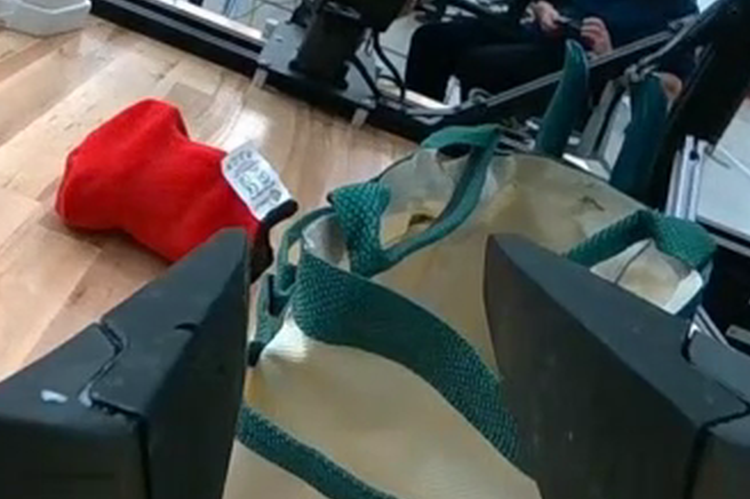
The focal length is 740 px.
Compared with the left side of the image, does the right side show less or more of the red glove?
less
Gripper's trailing side when heading for the red glove, camera view: left or right?
right
To lose sight of the small white tag near column 248, row 172 as quickly as possible by panning, which way should the camera go, left or right?
right
